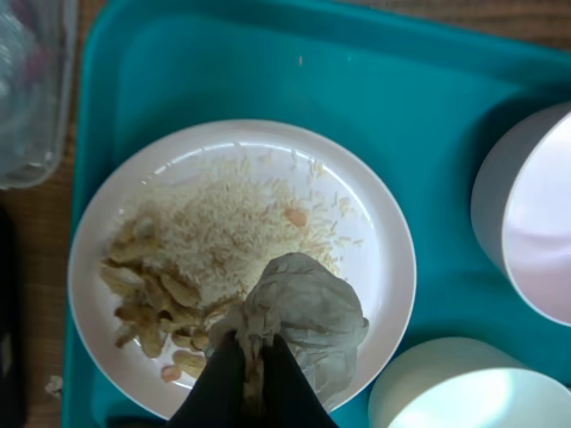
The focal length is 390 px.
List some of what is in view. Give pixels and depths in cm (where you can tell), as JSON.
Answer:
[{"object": "round white plate", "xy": [110, 226], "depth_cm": 19.8}, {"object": "crumpled silver-grey wrapper", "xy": [308, 312]}]

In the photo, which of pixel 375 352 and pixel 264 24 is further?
pixel 375 352

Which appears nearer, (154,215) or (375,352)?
(154,215)

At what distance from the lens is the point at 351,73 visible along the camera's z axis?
0.203 meters

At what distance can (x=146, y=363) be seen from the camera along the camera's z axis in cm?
22.6

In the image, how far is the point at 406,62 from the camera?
0.672ft

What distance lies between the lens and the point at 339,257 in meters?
0.223

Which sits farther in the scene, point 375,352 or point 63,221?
point 375,352

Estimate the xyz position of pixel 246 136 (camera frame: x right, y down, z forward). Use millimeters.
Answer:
(-20, -39, 193)

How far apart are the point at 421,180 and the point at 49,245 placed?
21.5 cm

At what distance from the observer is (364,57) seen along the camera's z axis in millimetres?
202

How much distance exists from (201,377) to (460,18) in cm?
21.5

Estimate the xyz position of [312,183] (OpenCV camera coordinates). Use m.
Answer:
(0.014, -0.016, 0.209)

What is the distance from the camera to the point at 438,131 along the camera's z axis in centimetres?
21.7

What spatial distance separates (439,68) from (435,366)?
0.161 meters

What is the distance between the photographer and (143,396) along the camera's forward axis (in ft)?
0.723

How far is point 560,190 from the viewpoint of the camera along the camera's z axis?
232 mm

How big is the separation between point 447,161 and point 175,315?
0.563ft
